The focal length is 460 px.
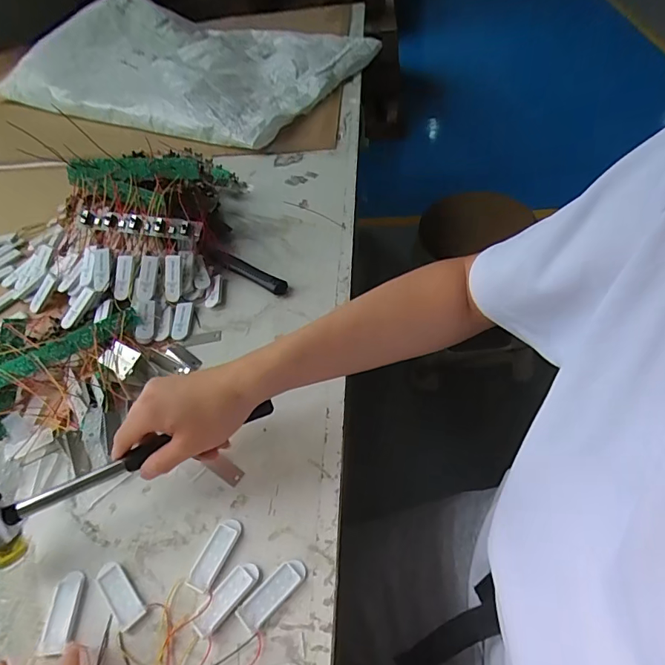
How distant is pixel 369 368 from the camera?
42.7 centimetres

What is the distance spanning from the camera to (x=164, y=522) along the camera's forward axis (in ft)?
1.325

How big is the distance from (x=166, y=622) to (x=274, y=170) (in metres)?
0.687

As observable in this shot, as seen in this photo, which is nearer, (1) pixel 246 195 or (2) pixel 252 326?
(2) pixel 252 326

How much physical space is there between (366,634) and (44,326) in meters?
0.543

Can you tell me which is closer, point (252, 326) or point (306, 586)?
point (306, 586)

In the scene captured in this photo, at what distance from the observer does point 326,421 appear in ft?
1.474

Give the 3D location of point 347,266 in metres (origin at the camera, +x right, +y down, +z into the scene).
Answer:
(0.020, -0.087, 0.602)

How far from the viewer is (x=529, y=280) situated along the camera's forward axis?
32.6 centimetres

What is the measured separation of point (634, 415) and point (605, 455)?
4.0 cm

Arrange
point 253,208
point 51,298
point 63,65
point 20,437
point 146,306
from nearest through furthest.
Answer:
point 20,437 < point 146,306 < point 51,298 < point 253,208 < point 63,65

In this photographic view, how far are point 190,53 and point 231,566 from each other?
1187 millimetres

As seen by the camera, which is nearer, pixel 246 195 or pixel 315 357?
pixel 315 357

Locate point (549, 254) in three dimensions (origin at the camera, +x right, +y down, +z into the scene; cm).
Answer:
(14.7, -5.3, 31.1)

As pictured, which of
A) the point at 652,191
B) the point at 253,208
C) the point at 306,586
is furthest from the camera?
the point at 253,208

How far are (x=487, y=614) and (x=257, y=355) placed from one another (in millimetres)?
295

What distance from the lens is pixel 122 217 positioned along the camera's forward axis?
597 millimetres

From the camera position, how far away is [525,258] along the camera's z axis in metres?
0.328

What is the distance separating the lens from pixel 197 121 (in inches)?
35.13

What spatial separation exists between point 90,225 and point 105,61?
2.844 feet

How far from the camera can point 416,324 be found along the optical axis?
41.2 cm

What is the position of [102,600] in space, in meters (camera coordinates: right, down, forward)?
(-0.182, 0.212, 0.362)

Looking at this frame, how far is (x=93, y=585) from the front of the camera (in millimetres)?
370
